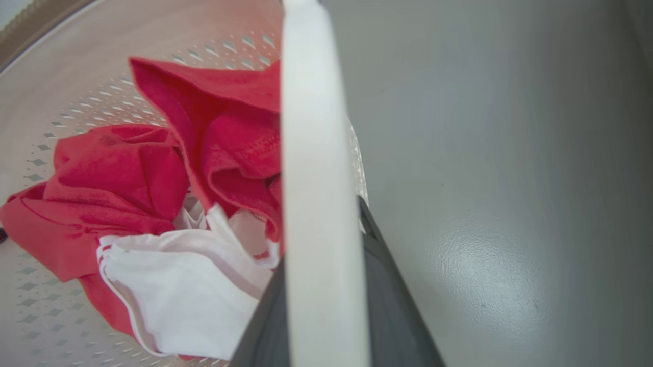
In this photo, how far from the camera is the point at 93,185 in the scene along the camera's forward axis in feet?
0.542

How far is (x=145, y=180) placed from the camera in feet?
0.566

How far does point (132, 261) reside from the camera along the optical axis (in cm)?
15.0

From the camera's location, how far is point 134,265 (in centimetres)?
14.9

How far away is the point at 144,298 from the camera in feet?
0.506

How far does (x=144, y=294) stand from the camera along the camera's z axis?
0.153 meters

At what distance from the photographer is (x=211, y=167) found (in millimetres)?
139

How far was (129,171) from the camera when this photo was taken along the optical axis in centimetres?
16.9

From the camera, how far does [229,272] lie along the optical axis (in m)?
0.148
